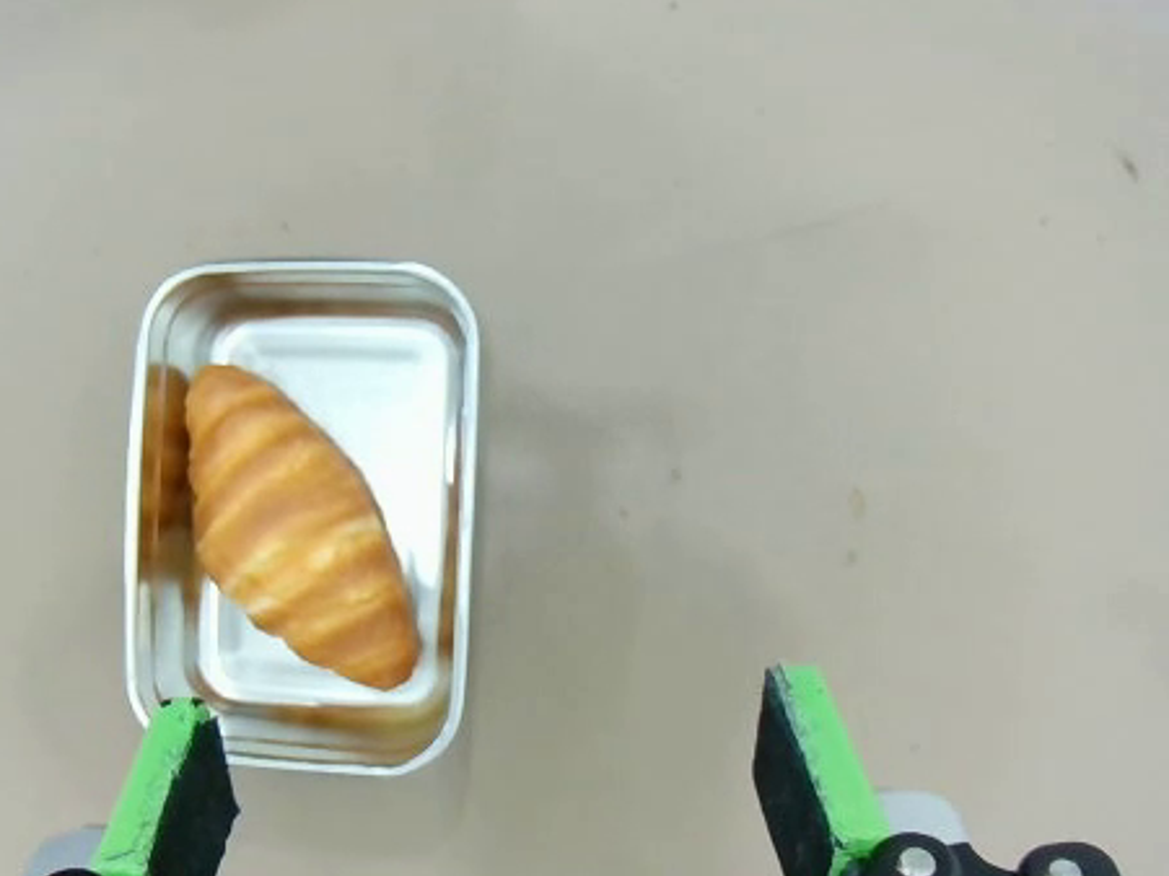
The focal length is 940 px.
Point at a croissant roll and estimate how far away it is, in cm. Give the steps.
Location: (286, 522)
Edges: (187, 425), (416, 654)
Apparent span = sqrt((416 - 187)^2 + (654 - 425)^2) = 324 px
Real span ≈ 12.9 cm
Depth = focal length * real span / apparent span = 940 * 12.9 / 324 = 37.4 cm
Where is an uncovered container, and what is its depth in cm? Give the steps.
Location: (366, 340)
Edges: (290, 765), (308, 262)
Apparent span = sqrt((308 - 290)^2 + (765 - 262)^2) = 503 px
Real span ≈ 19.7 cm
Depth = focal length * real span / apparent span = 940 * 19.7 / 503 = 36.8 cm
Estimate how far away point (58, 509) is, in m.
0.394
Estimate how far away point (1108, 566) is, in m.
0.372
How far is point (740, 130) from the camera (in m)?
0.379
